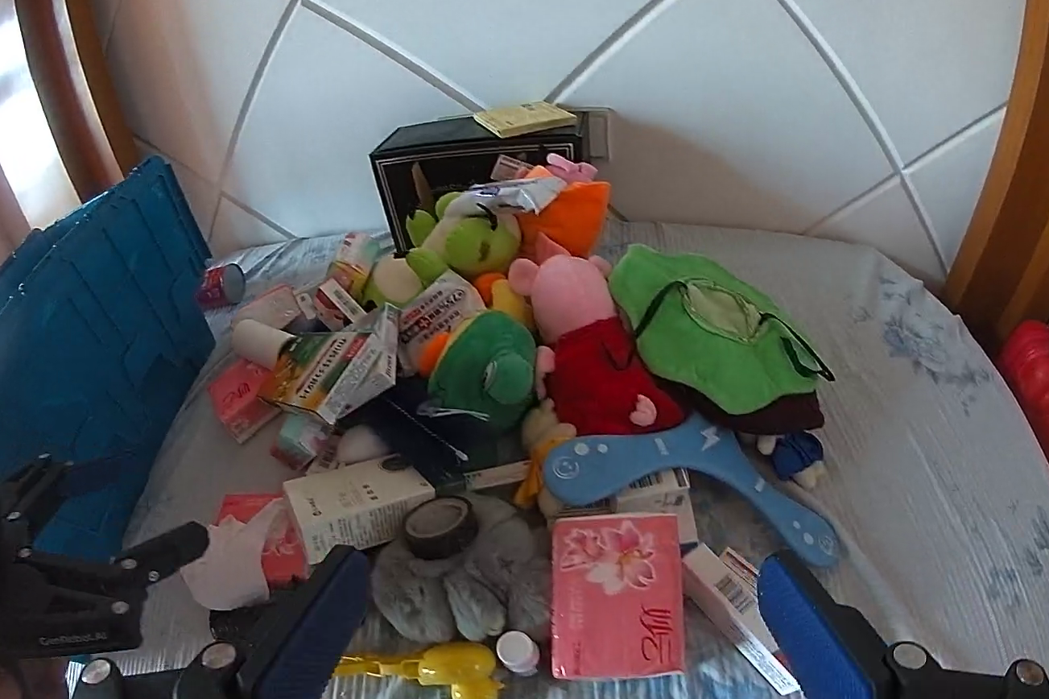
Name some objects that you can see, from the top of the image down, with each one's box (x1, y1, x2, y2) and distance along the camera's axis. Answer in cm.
black box: [370, 112, 588, 256], 54.7 cm
green frog plush toy: [361, 192, 521, 309], 46.4 cm
red pig plush toy: [508, 235, 684, 436], 40.1 cm
green cloth bag: [609, 245, 833, 415], 42.5 cm
pink tissue pack: [208, 358, 279, 444], 46.9 cm
blue plastic toy: [543, 414, 840, 567], 36.3 cm
gray plush toy: [371, 494, 551, 644], 32.7 cm
pink tissue pack: [216, 494, 308, 587], 35.2 cm
black tape roll: [402, 496, 478, 560], 33.5 cm
pink tissue pack: [551, 514, 684, 680], 31.0 cm
small white bottle: [496, 631, 539, 676], 30.7 cm

